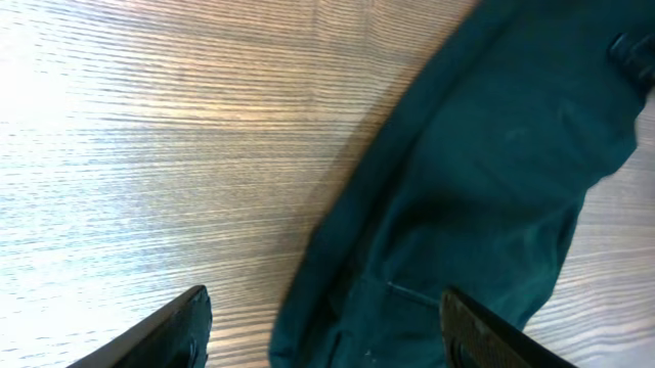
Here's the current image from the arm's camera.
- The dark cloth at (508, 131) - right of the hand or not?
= yes
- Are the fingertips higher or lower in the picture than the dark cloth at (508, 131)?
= lower
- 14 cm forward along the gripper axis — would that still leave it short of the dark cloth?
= yes
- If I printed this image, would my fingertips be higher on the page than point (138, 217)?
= no
